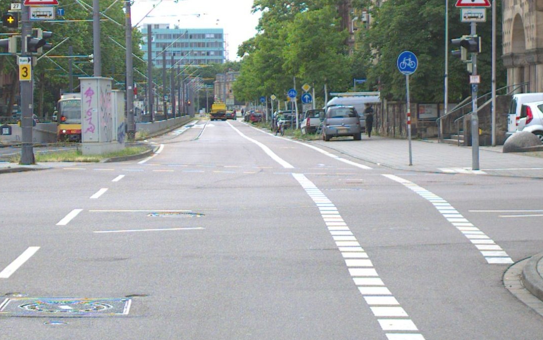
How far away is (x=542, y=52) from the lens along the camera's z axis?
6433 centimetres

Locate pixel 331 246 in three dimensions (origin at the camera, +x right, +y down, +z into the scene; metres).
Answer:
(0.64, 0.82, 18.63)

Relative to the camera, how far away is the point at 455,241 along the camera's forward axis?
19.2 meters

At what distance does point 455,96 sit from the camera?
256 ft

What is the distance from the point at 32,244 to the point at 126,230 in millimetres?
1869

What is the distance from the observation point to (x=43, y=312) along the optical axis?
1334 cm

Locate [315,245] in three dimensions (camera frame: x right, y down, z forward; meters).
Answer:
(0.48, 0.82, 18.92)

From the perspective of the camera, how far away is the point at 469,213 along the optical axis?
23.7 meters

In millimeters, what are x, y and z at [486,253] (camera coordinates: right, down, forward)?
(2236, 855, 17991)

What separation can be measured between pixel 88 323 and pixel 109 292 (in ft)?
6.14

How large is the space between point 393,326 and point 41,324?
2.56m

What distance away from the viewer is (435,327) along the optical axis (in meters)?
12.5

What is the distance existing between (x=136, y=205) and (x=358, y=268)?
29.7 feet

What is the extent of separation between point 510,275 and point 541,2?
49.4m

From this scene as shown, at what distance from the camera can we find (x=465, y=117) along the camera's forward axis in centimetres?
6918

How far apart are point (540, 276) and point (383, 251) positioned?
309cm

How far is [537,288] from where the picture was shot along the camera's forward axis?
14886 millimetres

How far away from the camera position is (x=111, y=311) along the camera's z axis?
13401 mm
